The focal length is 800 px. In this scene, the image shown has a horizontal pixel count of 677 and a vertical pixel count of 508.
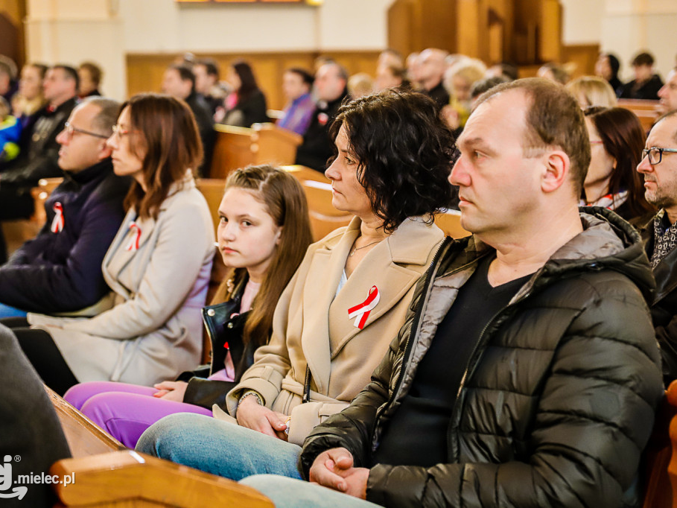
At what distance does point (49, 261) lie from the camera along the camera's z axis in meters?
3.25

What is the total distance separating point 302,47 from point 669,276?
38.2ft

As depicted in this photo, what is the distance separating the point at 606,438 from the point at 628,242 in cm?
39

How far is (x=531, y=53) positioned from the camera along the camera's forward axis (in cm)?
1311

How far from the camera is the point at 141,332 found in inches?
112

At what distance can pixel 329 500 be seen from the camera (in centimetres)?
152

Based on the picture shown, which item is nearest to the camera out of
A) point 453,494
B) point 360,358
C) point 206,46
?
point 453,494

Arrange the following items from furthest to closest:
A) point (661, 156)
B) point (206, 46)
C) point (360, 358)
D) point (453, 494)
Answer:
point (206, 46) > point (661, 156) > point (360, 358) > point (453, 494)

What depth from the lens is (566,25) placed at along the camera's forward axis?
13.7m

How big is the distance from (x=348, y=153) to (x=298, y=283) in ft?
1.39

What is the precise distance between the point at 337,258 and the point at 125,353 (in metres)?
1.11

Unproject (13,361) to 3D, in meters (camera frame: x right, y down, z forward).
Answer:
(-0.53, 0.18, 1.31)

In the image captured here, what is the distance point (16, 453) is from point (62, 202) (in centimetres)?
209

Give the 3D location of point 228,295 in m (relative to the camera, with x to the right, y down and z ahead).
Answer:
(-0.36, 0.13, 2.59)

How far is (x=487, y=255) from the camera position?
1707mm

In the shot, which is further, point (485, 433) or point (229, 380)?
point (229, 380)

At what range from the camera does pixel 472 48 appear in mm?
12455

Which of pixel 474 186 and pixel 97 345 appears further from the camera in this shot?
pixel 97 345

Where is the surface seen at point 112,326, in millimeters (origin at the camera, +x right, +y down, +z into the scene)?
(-801, 258, 2837)

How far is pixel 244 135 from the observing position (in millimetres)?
5922

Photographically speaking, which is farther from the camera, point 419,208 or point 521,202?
point 419,208

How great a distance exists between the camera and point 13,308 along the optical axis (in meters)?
3.28

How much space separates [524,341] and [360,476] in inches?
16.5
